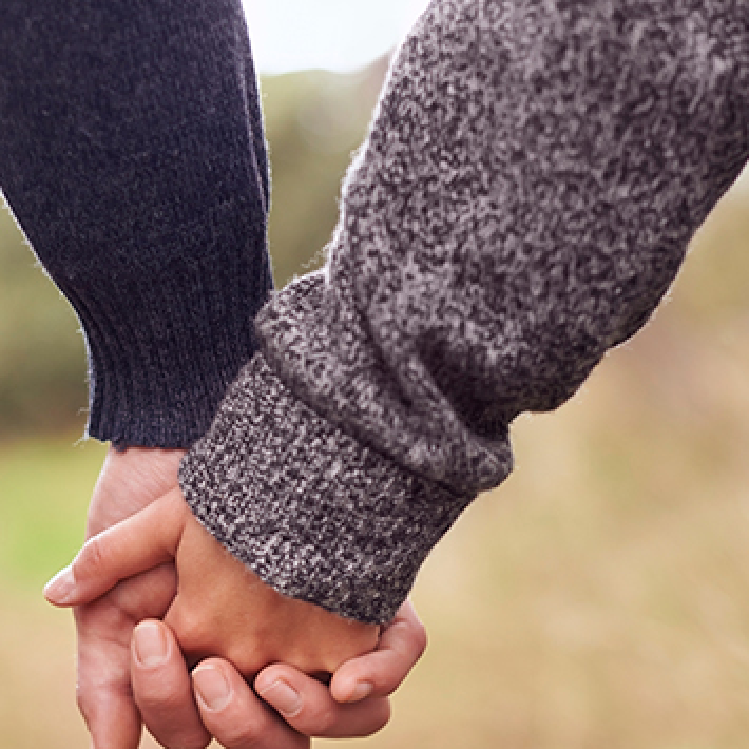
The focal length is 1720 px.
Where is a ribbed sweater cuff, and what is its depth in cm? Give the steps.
Pixel: (313, 503)
Edge pixels: (209, 431), (414, 574)
Size in pixels = sqrt((414 - 209)^2 + (574 - 431)^2) = 250 px
True size: about 9.5 cm
Distance = focal length * true size / size in pixels = 1720 * 9.5 / 250 = 65.4 cm
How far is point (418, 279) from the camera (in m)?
0.608
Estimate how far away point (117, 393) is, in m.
0.767
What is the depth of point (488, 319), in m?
0.605
